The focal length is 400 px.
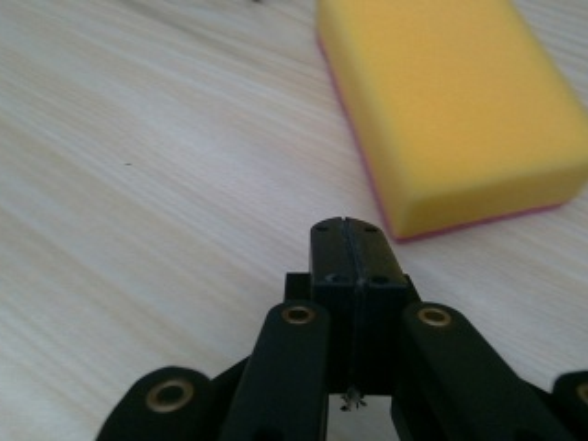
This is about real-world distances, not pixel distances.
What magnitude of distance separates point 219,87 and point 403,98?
0.266ft

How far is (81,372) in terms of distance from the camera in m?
0.121

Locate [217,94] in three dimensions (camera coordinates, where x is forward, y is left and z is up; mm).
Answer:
(169, 32, 53)

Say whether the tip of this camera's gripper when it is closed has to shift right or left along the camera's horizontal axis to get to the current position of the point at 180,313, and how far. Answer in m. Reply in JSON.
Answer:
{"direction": "left", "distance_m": 0.047}

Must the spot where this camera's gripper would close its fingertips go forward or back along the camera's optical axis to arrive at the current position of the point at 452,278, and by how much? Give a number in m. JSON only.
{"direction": "forward", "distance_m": 0.020}

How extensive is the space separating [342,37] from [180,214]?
8.7 cm

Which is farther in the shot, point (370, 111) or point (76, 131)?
point (76, 131)

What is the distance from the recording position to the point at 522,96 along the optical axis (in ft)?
0.423

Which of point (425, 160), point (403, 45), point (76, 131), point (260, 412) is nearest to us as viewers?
point (260, 412)

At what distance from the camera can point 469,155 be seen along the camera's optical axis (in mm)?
120

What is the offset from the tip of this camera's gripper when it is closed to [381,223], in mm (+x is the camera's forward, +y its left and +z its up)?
(30, -20, 5)

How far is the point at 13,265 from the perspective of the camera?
13.7cm

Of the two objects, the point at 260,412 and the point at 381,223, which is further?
the point at 381,223

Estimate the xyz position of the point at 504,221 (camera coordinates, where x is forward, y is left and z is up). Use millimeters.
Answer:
(141, -76, 0)

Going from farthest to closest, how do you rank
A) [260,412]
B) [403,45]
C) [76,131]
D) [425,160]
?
1. [76,131]
2. [403,45]
3. [425,160]
4. [260,412]

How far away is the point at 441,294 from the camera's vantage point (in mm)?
130

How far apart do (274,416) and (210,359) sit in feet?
0.262

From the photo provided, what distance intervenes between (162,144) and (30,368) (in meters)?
0.088

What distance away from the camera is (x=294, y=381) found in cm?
5.4

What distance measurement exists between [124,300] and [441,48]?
13.8cm

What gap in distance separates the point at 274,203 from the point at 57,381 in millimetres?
88

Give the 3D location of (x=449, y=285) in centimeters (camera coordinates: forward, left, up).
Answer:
(13.1, -5.2, -2.2)

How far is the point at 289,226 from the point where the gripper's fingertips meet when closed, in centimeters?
3.3

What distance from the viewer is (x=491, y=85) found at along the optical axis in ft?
0.430

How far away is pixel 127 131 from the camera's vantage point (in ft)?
0.529

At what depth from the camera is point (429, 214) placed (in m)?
0.124

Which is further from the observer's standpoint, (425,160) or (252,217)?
(252,217)
